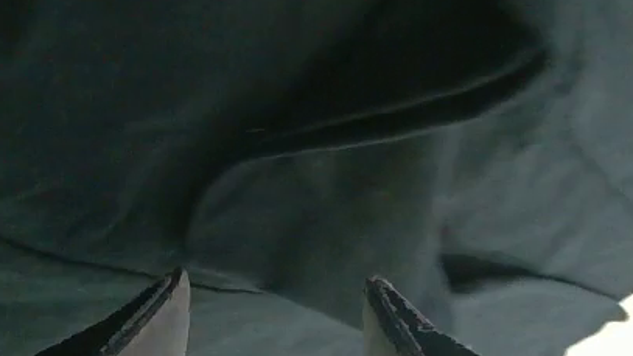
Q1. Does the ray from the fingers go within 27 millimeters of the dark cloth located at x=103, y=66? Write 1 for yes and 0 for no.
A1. 0

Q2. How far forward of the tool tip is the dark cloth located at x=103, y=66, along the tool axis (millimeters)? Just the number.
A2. 19

